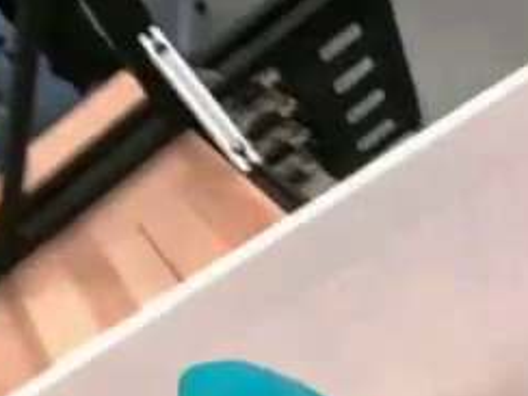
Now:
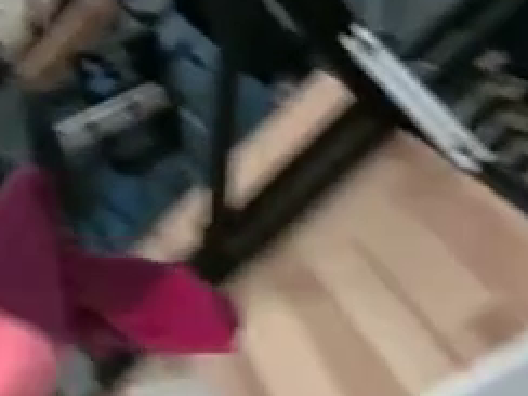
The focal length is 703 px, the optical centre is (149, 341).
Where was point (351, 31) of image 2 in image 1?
[149, 32]
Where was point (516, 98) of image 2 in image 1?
[287, 115]
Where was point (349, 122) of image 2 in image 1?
[144, 122]
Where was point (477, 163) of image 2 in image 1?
[249, 164]
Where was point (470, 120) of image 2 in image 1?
[249, 130]
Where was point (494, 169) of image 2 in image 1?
[264, 172]
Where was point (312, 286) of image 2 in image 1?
[102, 271]
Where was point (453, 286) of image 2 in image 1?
hidden
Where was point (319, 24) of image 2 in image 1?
[117, 19]
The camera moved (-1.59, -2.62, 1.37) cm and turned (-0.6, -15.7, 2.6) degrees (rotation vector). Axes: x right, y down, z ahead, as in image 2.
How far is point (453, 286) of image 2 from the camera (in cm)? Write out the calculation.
Same point in image 1: hidden, so can't triangulate
Depth by eye ~ 51.5 cm
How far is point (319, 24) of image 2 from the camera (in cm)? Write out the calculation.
Same point in image 1: (117, 19)
Lens distortion: small
Corrected for the turn = (117, 19) rotated by (0.6, 15.7, -2.6) degrees = (297, 0)
Parallax in y = 0 - 24 = -24 px
Pixels from centre = 0 - 341 = -341 px
Depth = (focal length * move down - pixels from centre * move ahead) / parallax = (703 * (-2.62) - (-341) * 1.37) / (-24) = (-1841.86 - (-467.17)) / (-24) = -1374.69 / (-24) = 57.3 cm
